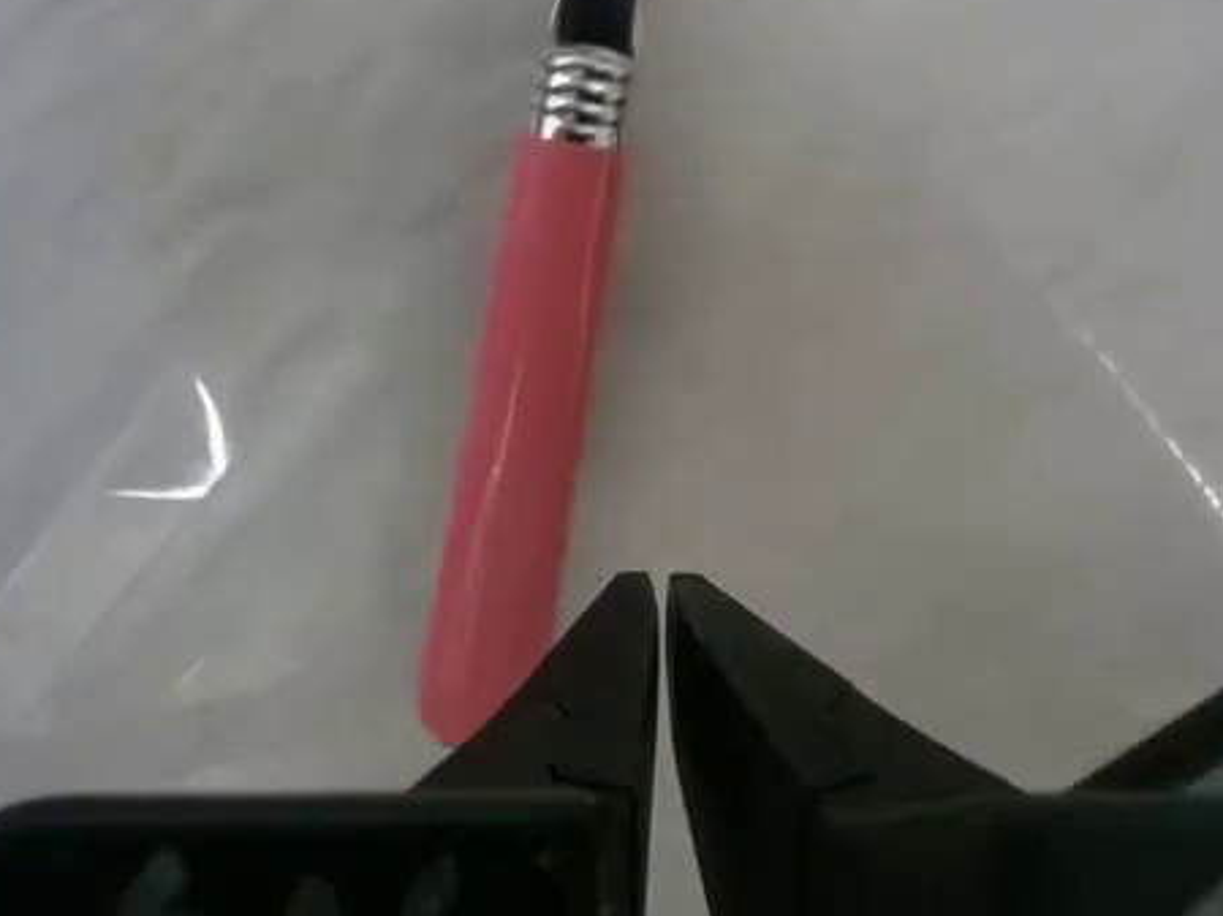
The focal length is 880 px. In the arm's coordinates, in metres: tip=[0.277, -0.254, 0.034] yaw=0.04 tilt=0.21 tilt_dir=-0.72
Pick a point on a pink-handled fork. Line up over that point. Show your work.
Pink-handled fork: at (523, 368)
Going straight down, the gripper lands at: (610, 465)
Error right in the picture ~ -0.014 m
Error up in the picture ~ 0.023 m
Picture right, in the arm's axes = (cos(yaw), sin(yaw)) = (cos(0.04), sin(0.04)) = (0.999, 0.040)
Picture up, in the arm's axes = (-sin(yaw), cos(yaw)) = (-0.040, 0.999)
Move = error right * picture right + error up * picture up = -0.014 * (0.999, 0.040) + 0.023 * (-0.040, 0.999) = (-0.015, 0.022) m
New position = tip + move = (0.277, -0.254) + (-0.015, 0.022) = (0.262, -0.232) m
Length of the move = sqrt((-0.015)**2 + 0.022**2) = 0.027 m
Lined up before moving (within 0.02 m)? 0.027 >= 0.02, so no
